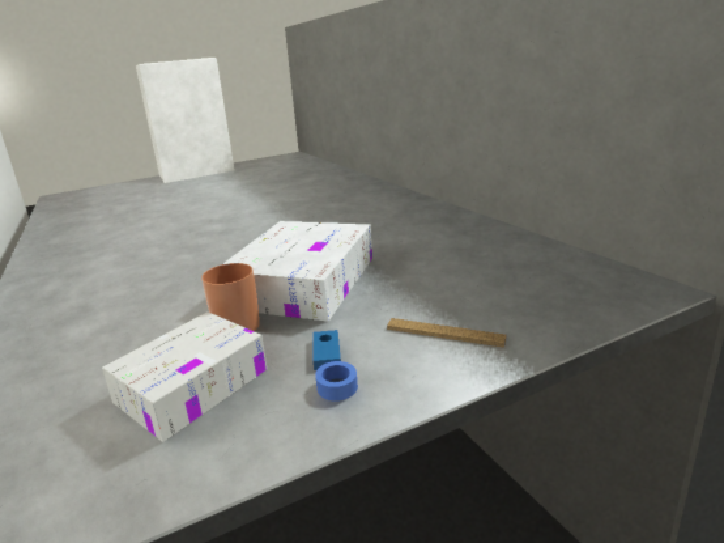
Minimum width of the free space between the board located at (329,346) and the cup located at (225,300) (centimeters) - 9.3 centimetres
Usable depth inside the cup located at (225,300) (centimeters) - 8.2 centimetres
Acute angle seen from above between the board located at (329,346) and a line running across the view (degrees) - 84°
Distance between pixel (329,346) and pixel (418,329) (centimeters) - 12.4 centimetres
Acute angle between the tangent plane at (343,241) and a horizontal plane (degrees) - 0°
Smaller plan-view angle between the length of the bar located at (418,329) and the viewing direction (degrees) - 68°
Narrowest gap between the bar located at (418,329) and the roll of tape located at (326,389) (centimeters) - 11.2 centimetres
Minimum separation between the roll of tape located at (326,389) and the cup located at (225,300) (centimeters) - 15.5 centimetres
